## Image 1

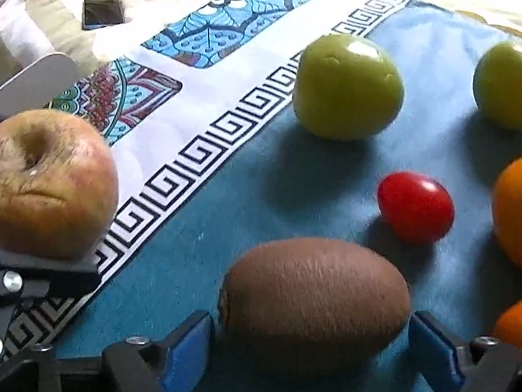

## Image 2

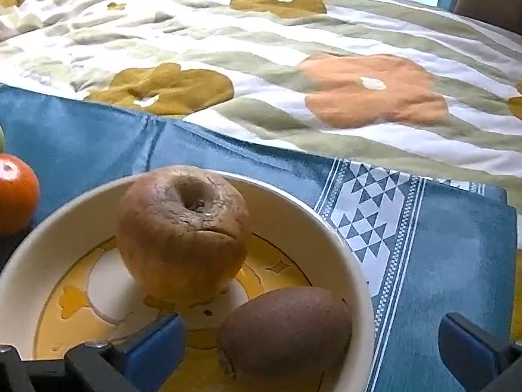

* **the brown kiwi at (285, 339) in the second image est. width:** 6.3 cm
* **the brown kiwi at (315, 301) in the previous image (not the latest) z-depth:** 13.6 cm
